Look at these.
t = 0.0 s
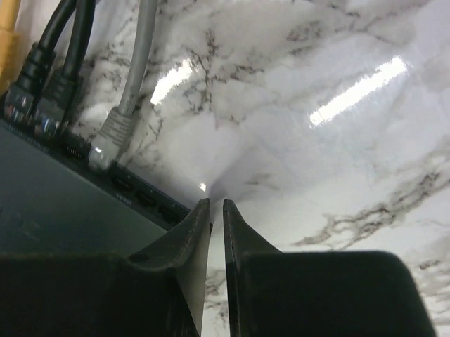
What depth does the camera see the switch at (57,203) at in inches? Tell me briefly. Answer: Somewhere near 5.3 in.
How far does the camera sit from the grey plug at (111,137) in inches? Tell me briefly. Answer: 5.2 in.
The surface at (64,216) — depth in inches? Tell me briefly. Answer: About 5.4 in from the camera.
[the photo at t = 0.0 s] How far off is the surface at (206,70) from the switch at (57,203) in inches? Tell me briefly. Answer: Around 3.8 in, point to point.
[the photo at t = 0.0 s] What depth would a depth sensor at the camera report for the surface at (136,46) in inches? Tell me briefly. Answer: Estimated at 4.7 in.
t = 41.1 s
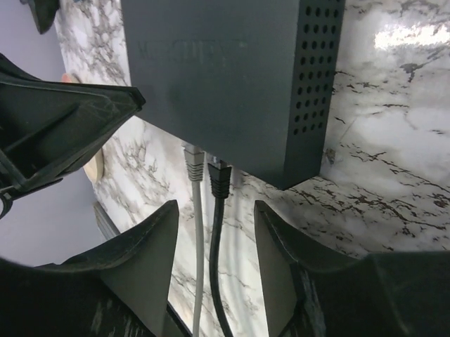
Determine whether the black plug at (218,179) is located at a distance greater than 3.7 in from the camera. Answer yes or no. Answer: Yes
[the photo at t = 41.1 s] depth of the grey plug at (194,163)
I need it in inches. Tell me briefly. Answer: 7.2 in or so.
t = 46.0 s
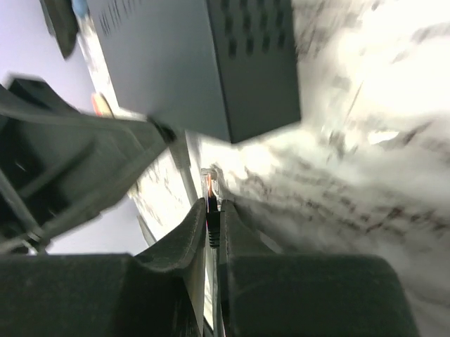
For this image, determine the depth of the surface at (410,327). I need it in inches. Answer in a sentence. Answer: That's 1.2 in.
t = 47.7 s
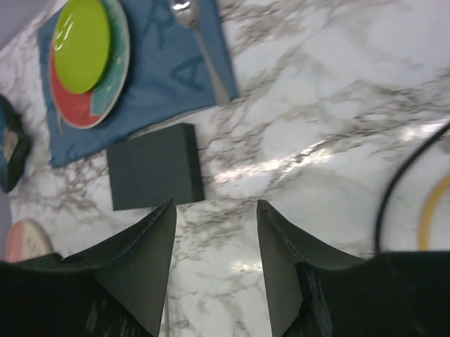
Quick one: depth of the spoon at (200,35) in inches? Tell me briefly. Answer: Approximately 13.4 in.
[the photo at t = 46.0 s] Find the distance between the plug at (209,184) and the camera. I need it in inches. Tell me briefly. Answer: 5.6 in or so.
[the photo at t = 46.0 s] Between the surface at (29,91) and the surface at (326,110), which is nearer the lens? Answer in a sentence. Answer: The surface at (326,110) is closest.
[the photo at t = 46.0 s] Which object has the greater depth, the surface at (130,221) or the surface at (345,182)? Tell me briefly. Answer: The surface at (130,221).
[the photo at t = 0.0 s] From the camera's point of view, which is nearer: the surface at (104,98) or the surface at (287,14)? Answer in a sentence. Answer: Pretty sure it's the surface at (287,14).
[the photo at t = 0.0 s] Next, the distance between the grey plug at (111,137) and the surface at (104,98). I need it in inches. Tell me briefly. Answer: ~0.8 in
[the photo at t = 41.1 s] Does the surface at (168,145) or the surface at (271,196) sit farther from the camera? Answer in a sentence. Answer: The surface at (168,145) is the farther one.
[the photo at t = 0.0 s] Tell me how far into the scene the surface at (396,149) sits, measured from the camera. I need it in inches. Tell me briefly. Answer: 5.2 in from the camera.
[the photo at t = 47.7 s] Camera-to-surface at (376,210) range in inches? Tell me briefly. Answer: Somewhere near 9.9 in.
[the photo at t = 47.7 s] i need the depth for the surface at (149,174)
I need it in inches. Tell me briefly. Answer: About 14.6 in from the camera.
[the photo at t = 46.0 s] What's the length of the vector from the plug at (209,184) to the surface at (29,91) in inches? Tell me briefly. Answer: Straight line: 4.8 in.
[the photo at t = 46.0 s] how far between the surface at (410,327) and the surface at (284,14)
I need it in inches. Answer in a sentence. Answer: My estimate is 2.7 in.
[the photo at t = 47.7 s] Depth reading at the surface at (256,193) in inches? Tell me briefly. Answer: Roughly 12.4 in.
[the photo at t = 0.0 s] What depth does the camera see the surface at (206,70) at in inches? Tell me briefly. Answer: Around 4.9 in.
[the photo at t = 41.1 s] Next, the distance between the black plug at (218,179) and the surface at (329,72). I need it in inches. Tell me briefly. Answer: About 3.3 in, straight-line.
